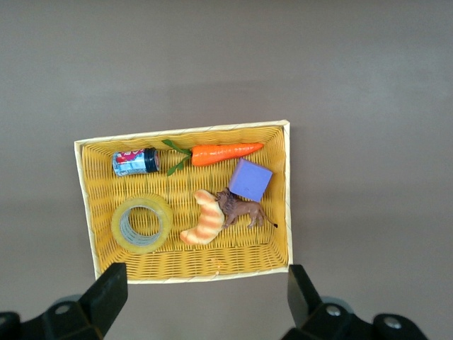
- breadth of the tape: 0.114 m
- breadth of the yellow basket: 0.379 m
